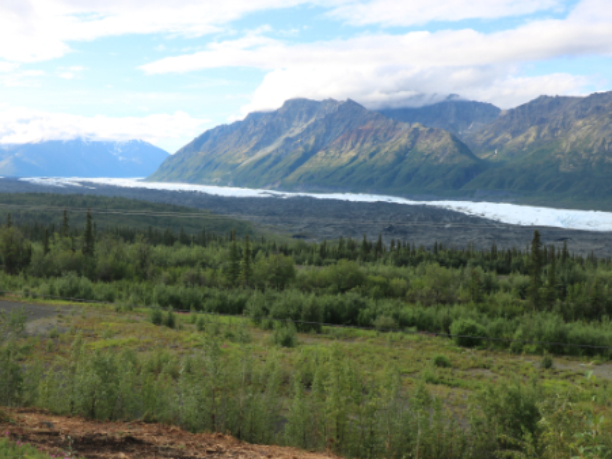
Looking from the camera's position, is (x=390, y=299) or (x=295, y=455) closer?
(x=295, y=455)

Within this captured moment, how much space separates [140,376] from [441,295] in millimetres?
39129

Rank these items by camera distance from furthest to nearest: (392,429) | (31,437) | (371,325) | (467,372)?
(371,325) → (467,372) → (392,429) → (31,437)

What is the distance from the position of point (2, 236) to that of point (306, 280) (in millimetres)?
34893

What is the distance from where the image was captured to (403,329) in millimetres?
40376

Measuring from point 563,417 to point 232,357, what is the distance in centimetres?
939

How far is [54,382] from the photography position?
1474 cm

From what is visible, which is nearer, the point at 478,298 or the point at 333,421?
the point at 333,421

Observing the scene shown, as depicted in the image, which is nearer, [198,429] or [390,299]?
[198,429]

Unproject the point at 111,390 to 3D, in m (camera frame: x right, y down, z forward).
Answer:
(-5.44, 4.51, 13.82)

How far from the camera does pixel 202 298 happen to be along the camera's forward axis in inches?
1764

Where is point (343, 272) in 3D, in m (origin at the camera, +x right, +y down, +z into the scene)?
(3.94, 4.55, 53.12)

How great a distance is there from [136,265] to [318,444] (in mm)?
47506

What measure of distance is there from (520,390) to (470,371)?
1594 cm

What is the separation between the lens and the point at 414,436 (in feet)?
42.4

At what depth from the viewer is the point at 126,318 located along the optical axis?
122 feet

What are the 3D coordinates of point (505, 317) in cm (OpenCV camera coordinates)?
(1653, 731, 4257)

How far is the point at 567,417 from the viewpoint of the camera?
8887 millimetres

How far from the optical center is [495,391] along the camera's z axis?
1437 cm

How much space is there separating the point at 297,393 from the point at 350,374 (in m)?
1.53

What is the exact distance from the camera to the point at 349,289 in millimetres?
51498

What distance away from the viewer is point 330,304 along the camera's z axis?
42.2 m

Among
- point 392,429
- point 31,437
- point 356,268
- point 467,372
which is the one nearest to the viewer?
point 31,437
